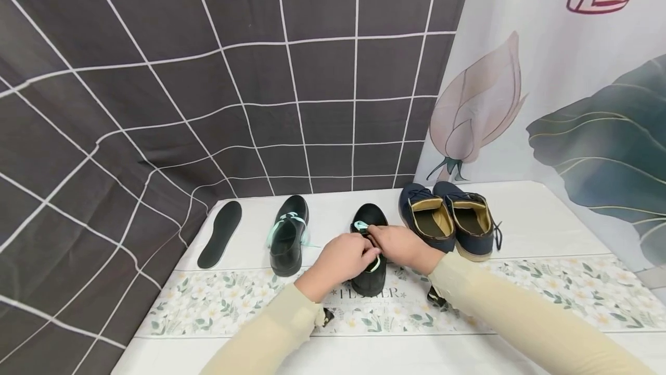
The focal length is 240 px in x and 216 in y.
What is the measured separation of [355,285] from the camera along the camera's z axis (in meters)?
0.516

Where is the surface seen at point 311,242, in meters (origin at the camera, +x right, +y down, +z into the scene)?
(-0.048, 0.159, 0.638)

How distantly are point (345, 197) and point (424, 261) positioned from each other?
334mm

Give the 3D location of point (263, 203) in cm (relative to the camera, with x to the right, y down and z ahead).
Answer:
(-20.3, 5.4, 75.5)

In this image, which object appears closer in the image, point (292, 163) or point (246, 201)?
point (292, 163)

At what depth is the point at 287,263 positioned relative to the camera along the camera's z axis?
55.5 centimetres

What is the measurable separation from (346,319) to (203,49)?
0.614 meters

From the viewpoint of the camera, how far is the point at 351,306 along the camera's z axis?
19.81 inches

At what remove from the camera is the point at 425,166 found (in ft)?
2.246

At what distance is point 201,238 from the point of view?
669 millimetres

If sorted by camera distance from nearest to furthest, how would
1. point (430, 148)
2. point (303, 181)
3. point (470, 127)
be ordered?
point (470, 127)
point (430, 148)
point (303, 181)

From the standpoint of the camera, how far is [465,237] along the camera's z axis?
52.4cm

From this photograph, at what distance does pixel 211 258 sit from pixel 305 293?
0.355 meters

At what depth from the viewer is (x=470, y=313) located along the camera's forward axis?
15.20 inches

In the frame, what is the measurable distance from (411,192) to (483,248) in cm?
21.7

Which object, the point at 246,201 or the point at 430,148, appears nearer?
the point at 430,148

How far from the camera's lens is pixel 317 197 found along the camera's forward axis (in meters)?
0.739

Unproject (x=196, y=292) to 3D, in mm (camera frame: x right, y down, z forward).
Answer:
(-305, 266, 558)

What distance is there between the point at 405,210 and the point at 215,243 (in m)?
0.513

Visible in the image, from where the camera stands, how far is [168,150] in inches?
21.93

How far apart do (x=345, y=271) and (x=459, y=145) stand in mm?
463

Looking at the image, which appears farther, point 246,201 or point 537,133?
point 246,201

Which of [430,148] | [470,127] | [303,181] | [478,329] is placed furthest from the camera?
[303,181]
